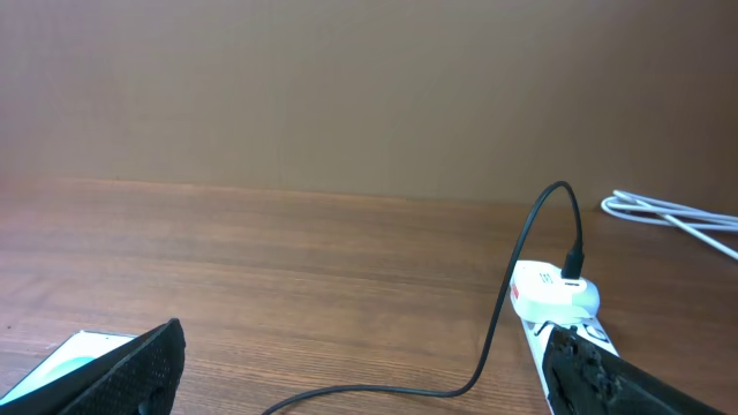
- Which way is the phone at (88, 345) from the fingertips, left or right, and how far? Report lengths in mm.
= left: 244
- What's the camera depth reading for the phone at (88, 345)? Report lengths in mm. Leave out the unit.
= 324
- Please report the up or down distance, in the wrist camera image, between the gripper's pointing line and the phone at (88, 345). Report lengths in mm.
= down: 174
